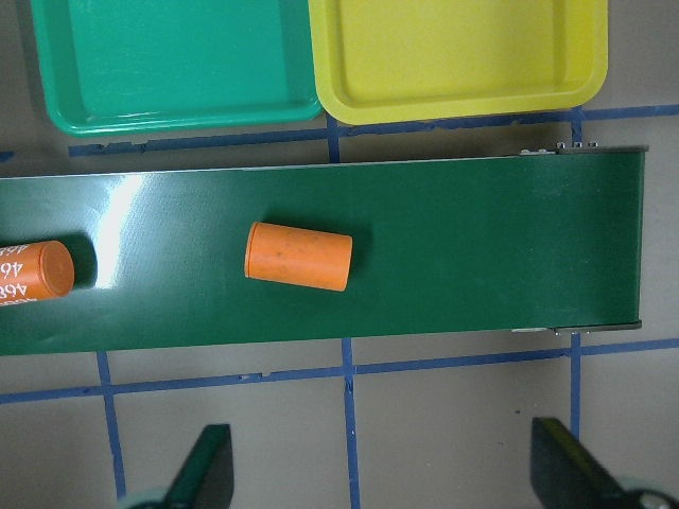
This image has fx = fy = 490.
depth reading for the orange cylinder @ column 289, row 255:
39 centimeters
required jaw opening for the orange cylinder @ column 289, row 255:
4 centimeters
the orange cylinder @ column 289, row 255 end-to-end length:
8 centimeters
